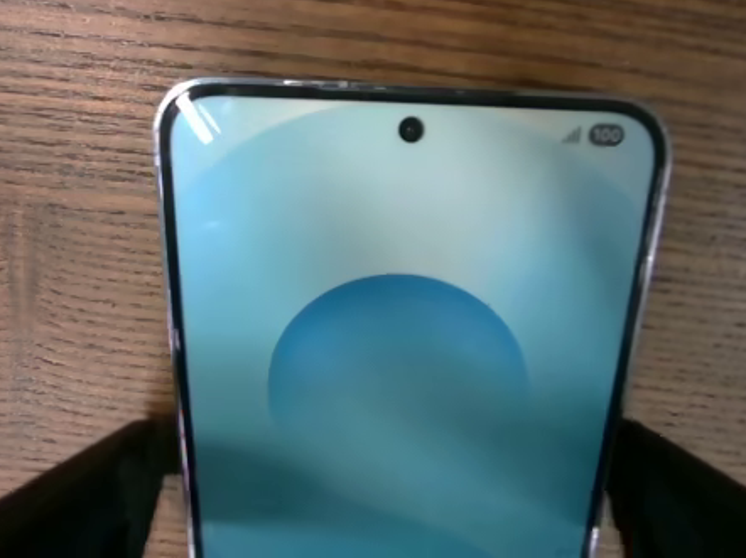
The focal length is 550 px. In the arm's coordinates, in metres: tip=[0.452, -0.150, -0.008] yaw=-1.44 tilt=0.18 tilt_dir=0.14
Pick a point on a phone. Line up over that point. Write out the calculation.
Phone: pixel (410, 230)
Going straight down, the gripper lands at: (385, 449)
Offset right in the picture: about 0.003 m
Offset up in the picture: about 0.041 m
Picture right, in the arm's axes = (cos(yaw), sin(yaw)) = (cos(-1.44), sin(-1.44)) = (0.130, -0.991)
Picture up, in the arm's axes = (-sin(yaw), cos(yaw)) = (0.991, 0.130)
Move = offset right * picture right + offset up * picture up = 0.003 * (0.130, -0.991) + 0.041 * (0.991, 0.130) = (0.041, 0.002) m
Target = tip + move = (0.452, -0.150) + (0.041, 0.002) = (0.493, -0.148) m
Length of the move = sqrt(0.041^2 + 0.002^2) = 0.041 m
Lined up to begin with (within 0.02 m)? 0.041 >= 0.02, so no
